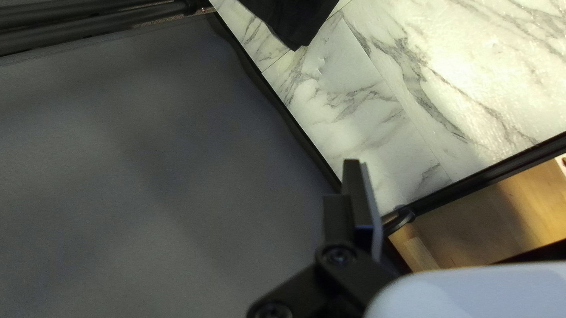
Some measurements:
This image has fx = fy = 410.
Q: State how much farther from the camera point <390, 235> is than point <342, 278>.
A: By about 62.2 centimetres.
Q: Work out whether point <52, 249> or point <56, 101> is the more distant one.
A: Point <56, 101> is deeper.
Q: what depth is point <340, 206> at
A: About 13.0 centimetres.
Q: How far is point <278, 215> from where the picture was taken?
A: I'd say 57.9 centimetres.
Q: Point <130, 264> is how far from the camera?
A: Point <130, 264> sits about 40.7 centimetres away.
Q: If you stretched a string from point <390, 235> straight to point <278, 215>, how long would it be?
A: The distance is about 24.5 centimetres.
